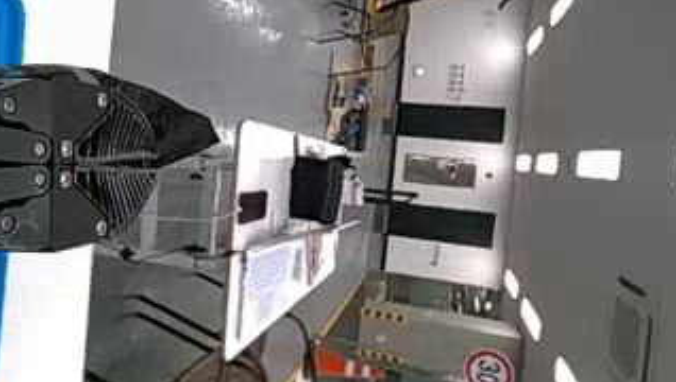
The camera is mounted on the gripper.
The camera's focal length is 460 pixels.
Which one is more distant from the lens: the surface at (x=613, y=209) or the surface at (x=562, y=158)?
A) the surface at (x=562, y=158)
B) the surface at (x=613, y=209)
Answer: A)
How far does the camera sit from the surface at (x=483, y=372)?
A) 144.6ft
B) 32.3ft
C) 15.3ft
D) 68.4ft
Answer: C)
depth from camera for the surface at (x=245, y=308)
A) 10.4ft
B) 3.9ft
C) 2.4ft
D) 6.4ft
Answer: B)
distance from camera to the surface at (x=568, y=90)?
A) 10.1ft
B) 19.5ft
Answer: B)
What's the z-distance of the surface at (x=394, y=20) from the camera?
A) 8.3ft
B) 14.1ft
C) 4.9ft
Answer: B)
